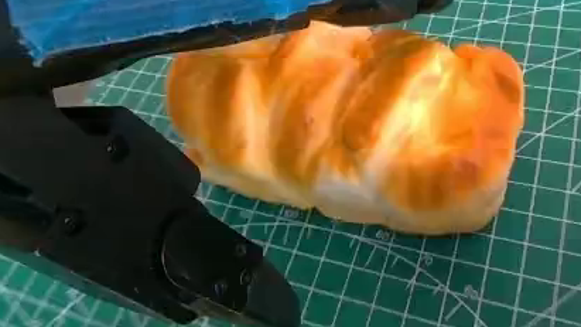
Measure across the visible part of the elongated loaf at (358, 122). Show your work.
Actual size ≈ 10.7 cm
Opposite edges: (166, 86), (514, 152)
Size in pixels = √((514 − 166)² + (152 − 86)²) = 354 px
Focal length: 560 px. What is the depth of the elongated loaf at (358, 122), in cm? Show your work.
Distance from the camera = focal length × actual size / size in pixels = 560 × 10.7 / 354 = 16.9 cm
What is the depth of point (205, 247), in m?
0.095
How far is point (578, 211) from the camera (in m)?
0.165
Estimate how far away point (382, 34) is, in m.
0.176
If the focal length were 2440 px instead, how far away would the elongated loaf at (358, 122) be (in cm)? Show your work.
Distance from the camera = focal length × actual size / size in pixels = 2440 × 10.7 / 354 = 73.8 cm
